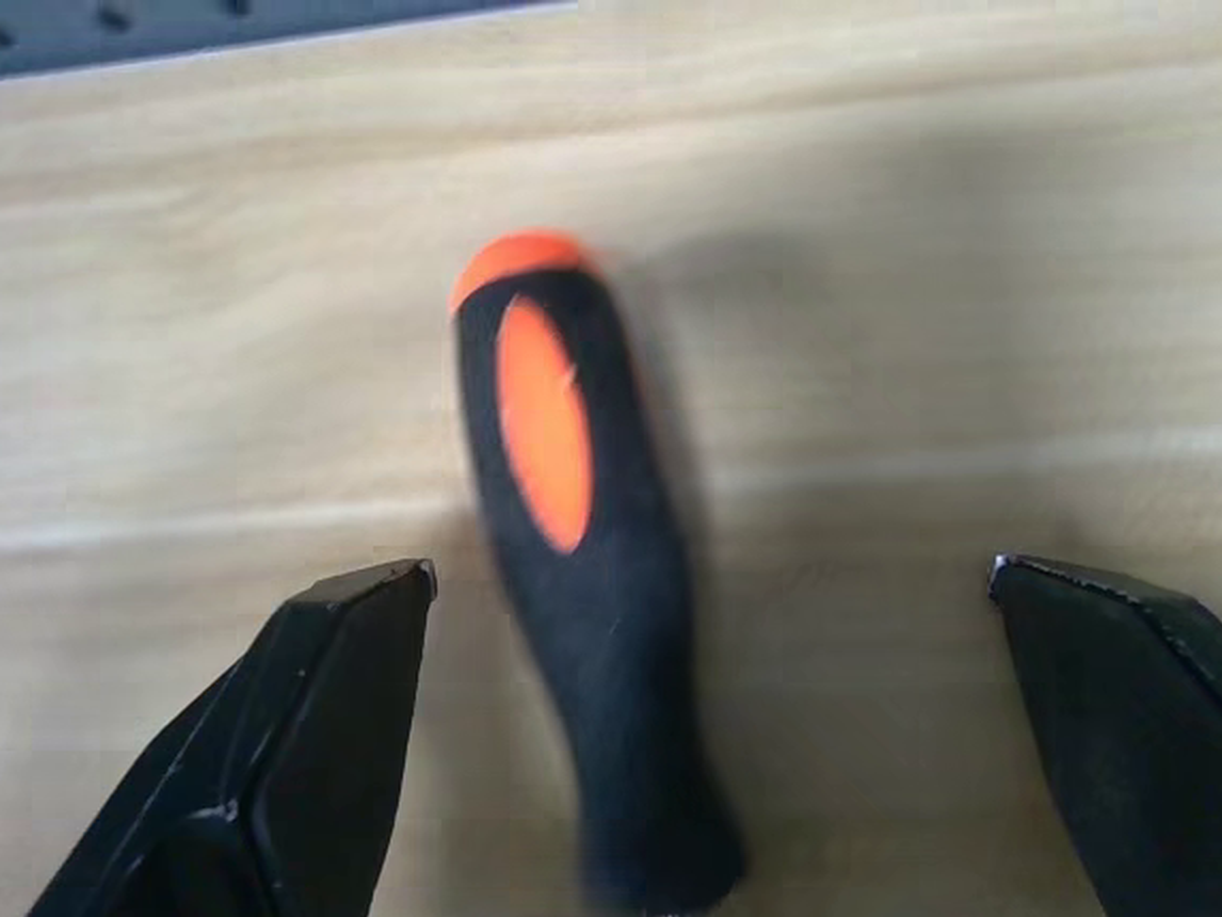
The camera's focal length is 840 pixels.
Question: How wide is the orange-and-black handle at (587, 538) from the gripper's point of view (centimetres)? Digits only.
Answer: 2.2

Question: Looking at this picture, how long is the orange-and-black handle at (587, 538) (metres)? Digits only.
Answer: 0.084

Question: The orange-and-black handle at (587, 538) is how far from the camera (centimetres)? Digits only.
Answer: 9.6

